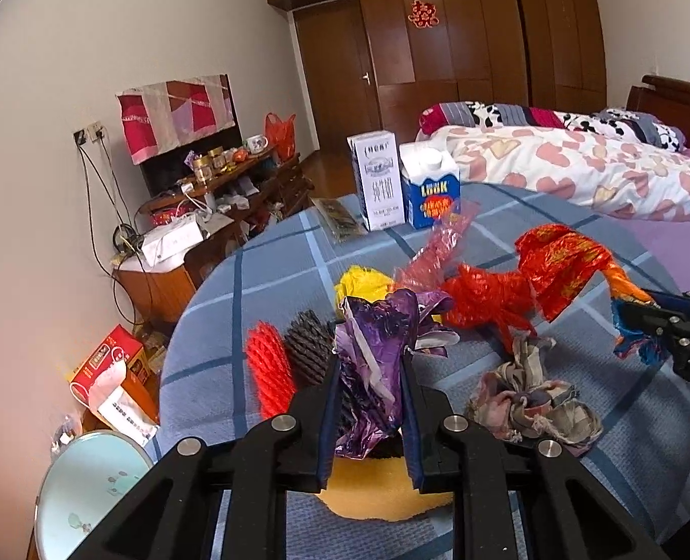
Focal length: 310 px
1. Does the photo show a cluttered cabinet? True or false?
true
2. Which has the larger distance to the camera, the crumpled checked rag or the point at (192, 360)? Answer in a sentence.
Out of the crumpled checked rag and the point at (192, 360), the one further from the camera is the point at (192, 360).
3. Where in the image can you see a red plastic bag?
(485, 300)
